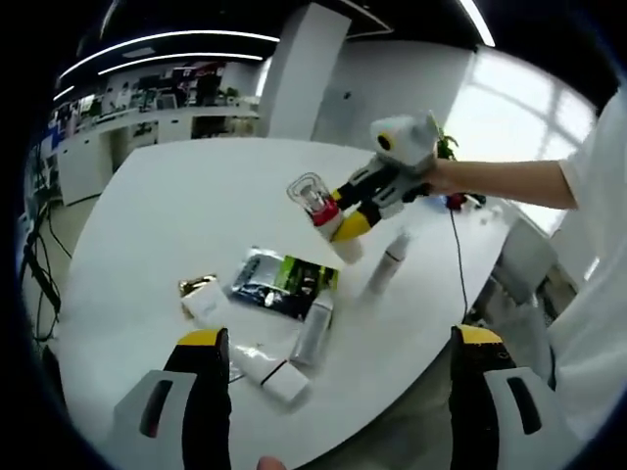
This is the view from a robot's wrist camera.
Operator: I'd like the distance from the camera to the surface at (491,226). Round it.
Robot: roughly 1.01 m
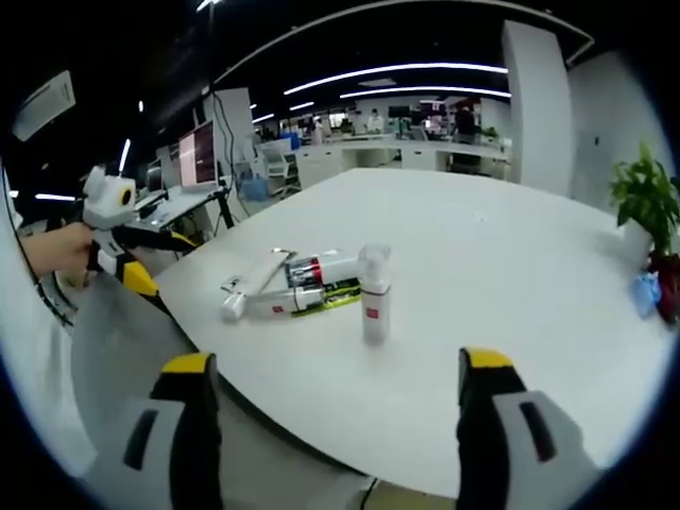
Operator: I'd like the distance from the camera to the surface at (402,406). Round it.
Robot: roughly 0.18 m
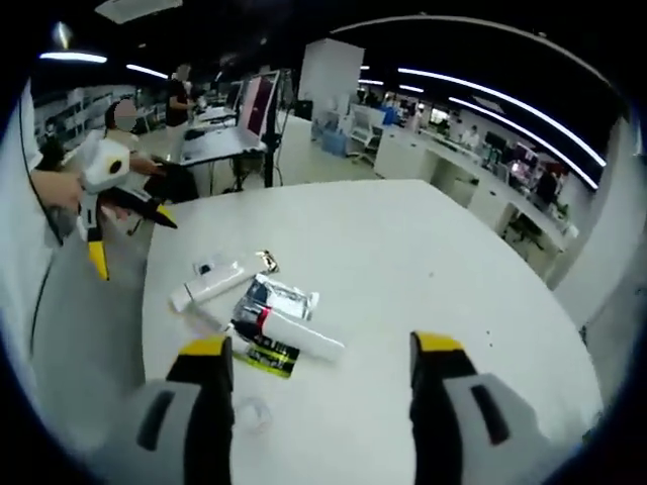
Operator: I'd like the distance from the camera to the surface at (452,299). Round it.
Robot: roughly 0.39 m
